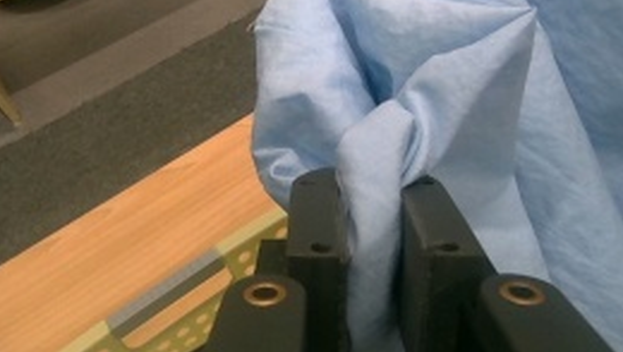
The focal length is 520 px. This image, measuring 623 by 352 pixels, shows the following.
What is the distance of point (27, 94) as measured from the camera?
59.65 inches

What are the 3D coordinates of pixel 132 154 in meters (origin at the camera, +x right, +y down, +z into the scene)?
(-0.457, -0.055, 1.322)

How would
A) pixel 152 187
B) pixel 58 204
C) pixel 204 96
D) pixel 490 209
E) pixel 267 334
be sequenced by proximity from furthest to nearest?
pixel 204 96, pixel 58 204, pixel 152 187, pixel 490 209, pixel 267 334

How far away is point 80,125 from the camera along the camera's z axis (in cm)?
140.8

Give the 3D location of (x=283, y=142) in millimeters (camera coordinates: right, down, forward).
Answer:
(-7, -8, 126)

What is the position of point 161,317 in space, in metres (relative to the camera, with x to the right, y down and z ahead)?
(-0.100, 0.094, 0.344)

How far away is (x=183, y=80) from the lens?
4.822ft

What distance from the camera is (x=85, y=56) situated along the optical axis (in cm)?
159.6

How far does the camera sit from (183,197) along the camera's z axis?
46.7 centimetres

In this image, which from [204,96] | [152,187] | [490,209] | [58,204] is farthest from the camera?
[204,96]

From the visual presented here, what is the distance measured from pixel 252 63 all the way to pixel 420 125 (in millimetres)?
1428

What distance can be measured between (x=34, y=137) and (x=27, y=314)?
113.6 centimetres

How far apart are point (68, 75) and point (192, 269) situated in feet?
4.69

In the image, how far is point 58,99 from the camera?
1484mm

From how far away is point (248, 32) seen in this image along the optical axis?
1572 millimetres

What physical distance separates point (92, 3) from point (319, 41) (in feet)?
6.21

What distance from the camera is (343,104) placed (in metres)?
0.12

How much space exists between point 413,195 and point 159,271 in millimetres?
368

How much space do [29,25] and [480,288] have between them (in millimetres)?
1999

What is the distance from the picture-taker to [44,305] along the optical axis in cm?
41.7

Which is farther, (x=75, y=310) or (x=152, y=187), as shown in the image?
(x=152, y=187)
